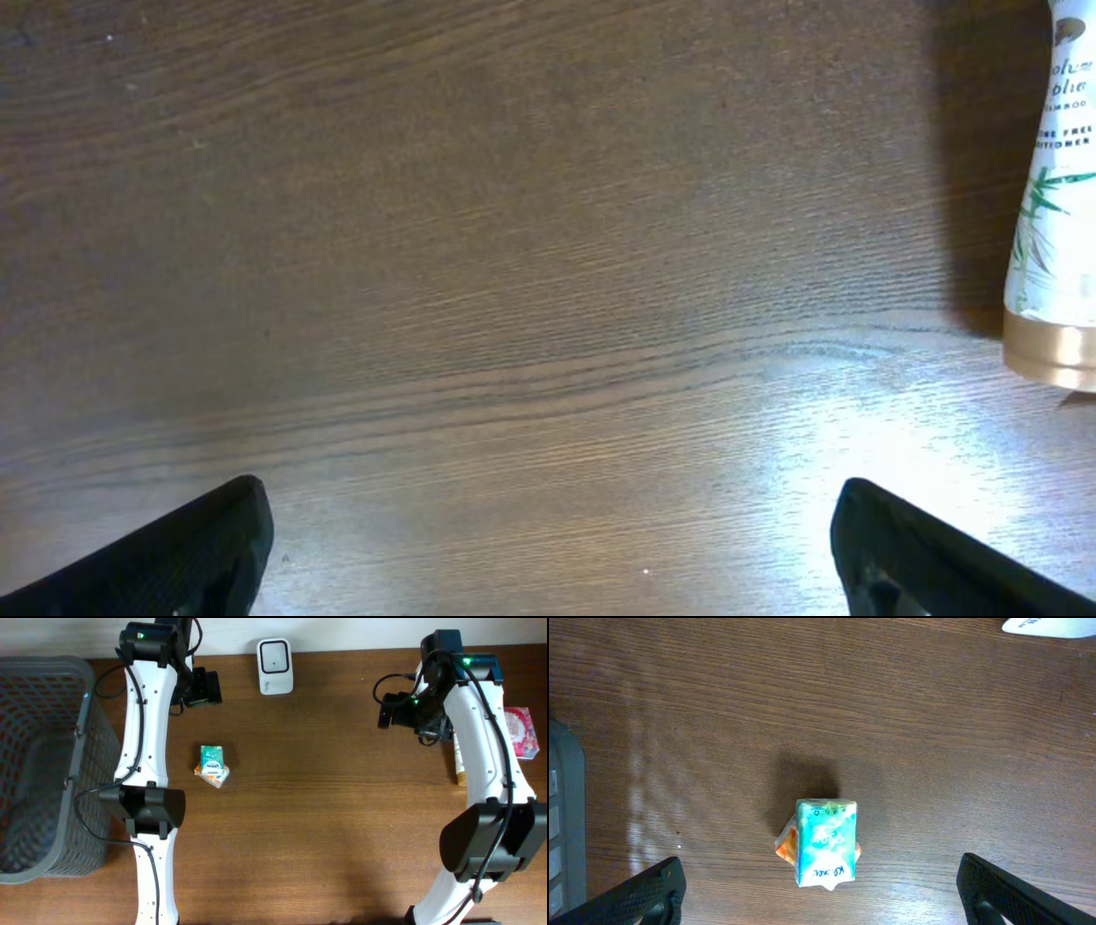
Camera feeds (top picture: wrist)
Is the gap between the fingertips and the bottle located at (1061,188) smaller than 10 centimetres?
No
